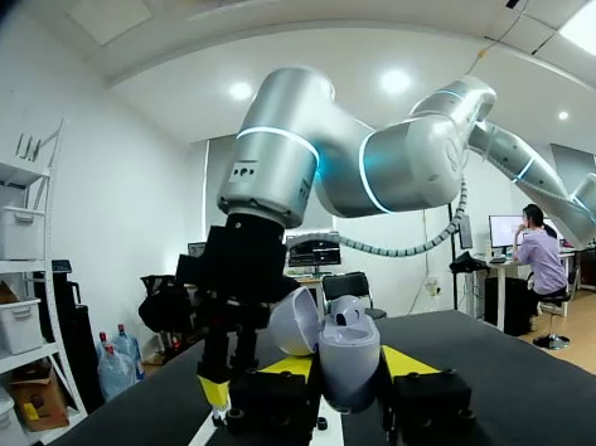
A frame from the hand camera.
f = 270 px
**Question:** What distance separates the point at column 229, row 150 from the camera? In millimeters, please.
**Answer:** Around 3220 millimeters.

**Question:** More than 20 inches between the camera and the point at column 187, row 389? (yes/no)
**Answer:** No.

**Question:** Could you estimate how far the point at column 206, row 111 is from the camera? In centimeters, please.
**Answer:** Around 254.0 centimeters.

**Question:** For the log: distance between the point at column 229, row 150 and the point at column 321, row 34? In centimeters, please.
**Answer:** Around 198.5 centimeters.

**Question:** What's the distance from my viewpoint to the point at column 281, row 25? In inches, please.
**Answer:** Around 57.5 inches.

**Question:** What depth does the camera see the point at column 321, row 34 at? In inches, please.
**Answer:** Around 61.0 inches.

